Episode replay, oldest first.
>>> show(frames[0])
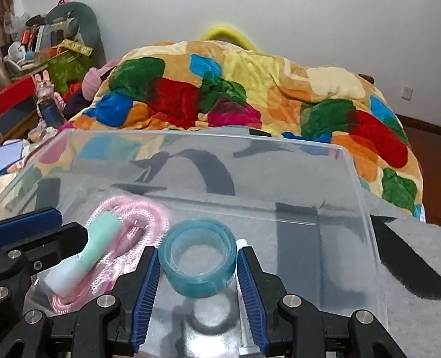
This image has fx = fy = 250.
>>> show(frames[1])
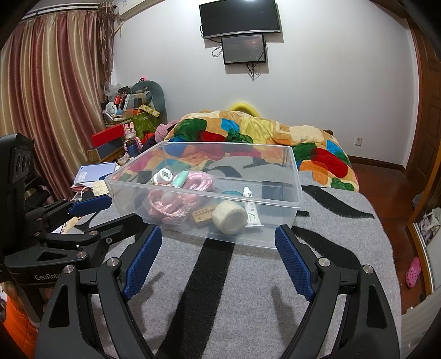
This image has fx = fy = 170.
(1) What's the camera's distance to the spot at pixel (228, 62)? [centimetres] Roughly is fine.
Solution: 129 centimeters
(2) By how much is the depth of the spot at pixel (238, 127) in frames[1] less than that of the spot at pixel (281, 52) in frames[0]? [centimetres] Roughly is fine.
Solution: 60 centimeters
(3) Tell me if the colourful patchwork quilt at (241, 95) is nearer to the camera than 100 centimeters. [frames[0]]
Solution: Yes
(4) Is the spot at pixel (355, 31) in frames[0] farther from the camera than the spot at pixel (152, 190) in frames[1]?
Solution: Yes
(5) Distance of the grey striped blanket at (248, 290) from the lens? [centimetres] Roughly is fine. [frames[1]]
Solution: 14 centimeters
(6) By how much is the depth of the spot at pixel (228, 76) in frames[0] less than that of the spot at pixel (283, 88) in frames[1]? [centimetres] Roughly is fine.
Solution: 67 centimeters
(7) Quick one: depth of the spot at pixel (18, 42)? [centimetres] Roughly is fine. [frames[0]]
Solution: 118 centimeters
